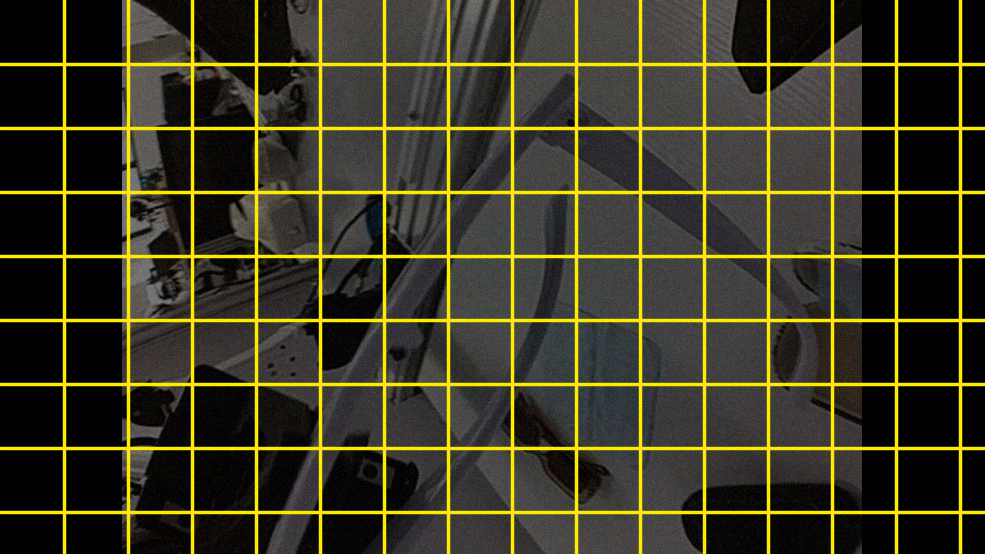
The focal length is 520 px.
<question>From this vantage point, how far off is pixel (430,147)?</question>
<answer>I'd estimate 541 mm.</answer>
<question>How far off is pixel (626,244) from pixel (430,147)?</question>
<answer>Estimated: 251 mm.</answer>
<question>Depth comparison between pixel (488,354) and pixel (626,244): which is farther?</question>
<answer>It would be pixel (488,354).</answer>
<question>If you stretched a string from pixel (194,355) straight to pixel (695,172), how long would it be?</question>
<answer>They're about 818 mm apart.</answer>
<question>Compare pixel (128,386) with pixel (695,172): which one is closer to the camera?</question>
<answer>Pixel (695,172) sits closer.</answer>
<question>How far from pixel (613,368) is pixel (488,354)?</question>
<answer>Estimated: 189 mm.</answer>
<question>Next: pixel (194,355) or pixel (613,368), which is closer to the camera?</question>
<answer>Should be pixel (613,368).</answer>
